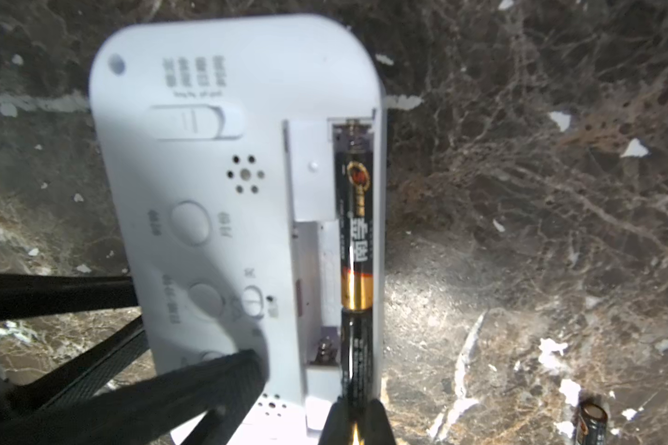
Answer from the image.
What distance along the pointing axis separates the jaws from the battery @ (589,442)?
2.2 cm.
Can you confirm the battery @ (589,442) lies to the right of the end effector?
Yes.
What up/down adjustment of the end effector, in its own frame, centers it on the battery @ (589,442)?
5.0 cm down.
